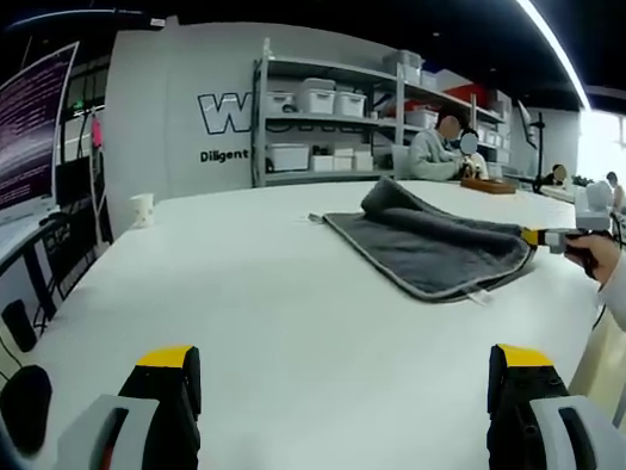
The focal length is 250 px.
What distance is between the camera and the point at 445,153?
1.561 m

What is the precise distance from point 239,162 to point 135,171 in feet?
3.827

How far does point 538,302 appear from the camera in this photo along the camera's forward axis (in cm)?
22.2

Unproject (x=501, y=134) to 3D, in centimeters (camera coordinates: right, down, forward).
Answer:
(359.3, -201.1, 361.7)

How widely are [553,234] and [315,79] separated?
2.320 m

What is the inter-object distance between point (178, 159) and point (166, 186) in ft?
1.012

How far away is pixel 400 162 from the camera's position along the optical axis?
180.6 cm

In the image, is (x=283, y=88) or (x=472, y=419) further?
(x=283, y=88)

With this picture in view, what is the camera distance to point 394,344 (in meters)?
0.205

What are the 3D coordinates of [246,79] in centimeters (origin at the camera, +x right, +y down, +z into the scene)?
(-77.8, -169.6, 233.7)

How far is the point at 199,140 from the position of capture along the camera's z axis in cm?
235.7

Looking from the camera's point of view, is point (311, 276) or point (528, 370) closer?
point (528, 370)

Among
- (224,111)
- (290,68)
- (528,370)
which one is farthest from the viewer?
(224,111)

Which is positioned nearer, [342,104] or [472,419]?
[472,419]

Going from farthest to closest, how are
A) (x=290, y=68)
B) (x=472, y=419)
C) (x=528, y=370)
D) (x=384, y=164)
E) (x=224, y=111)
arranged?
1. (x=384, y=164)
2. (x=224, y=111)
3. (x=290, y=68)
4. (x=472, y=419)
5. (x=528, y=370)

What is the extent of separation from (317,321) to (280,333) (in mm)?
40

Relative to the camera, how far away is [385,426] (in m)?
0.126

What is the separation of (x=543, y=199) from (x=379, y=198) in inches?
56.34

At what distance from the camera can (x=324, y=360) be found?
19.2 cm

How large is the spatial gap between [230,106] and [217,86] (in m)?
0.291

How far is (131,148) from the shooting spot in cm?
197.5

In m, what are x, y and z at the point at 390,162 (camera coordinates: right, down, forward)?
(1.035, -0.987, 3.224)

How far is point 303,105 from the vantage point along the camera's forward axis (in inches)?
84.90
